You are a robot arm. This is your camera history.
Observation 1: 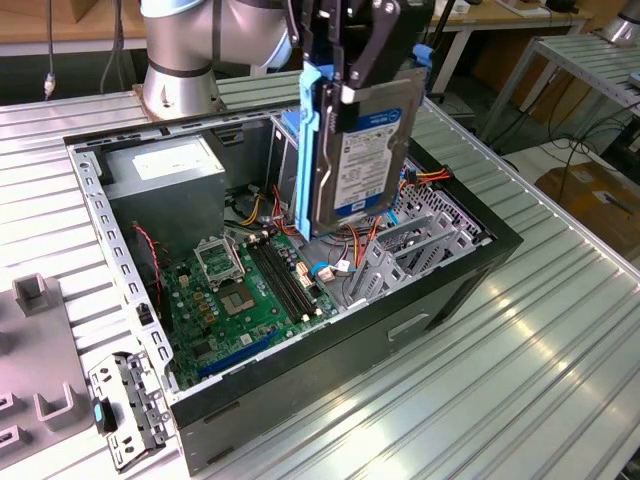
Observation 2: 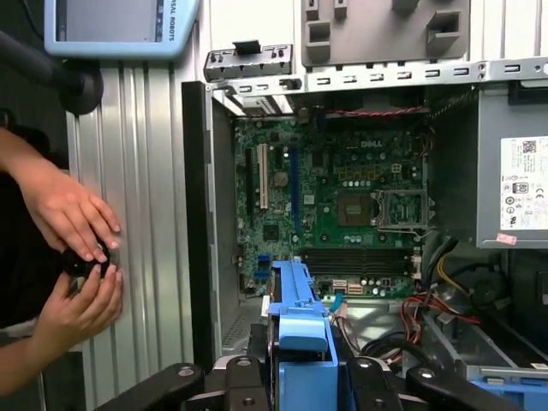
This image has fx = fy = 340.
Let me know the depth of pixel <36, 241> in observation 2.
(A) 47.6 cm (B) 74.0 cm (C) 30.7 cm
B
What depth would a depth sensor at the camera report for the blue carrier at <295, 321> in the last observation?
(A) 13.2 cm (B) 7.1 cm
A
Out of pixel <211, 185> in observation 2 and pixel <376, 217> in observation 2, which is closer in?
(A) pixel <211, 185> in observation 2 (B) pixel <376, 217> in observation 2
A
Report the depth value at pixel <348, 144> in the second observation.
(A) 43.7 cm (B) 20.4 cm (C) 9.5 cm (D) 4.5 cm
A
